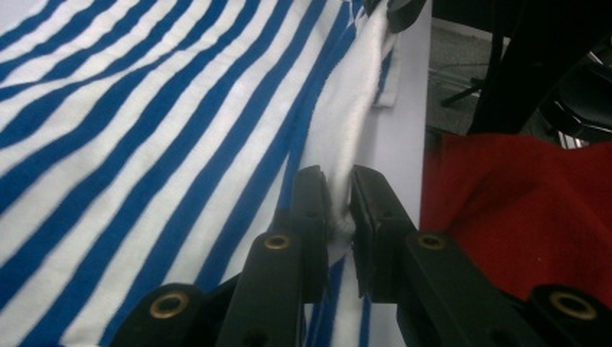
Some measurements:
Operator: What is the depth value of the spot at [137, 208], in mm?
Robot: Estimated at 127 millimetres.
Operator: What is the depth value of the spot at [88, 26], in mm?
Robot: Estimated at 171 millimetres.
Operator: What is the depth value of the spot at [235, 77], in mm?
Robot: Estimated at 171 millimetres.
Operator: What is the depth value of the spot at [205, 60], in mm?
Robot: Estimated at 174 millimetres.
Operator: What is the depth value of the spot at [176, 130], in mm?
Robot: Estimated at 148 millimetres.
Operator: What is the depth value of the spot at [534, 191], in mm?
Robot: Estimated at 199 millimetres.
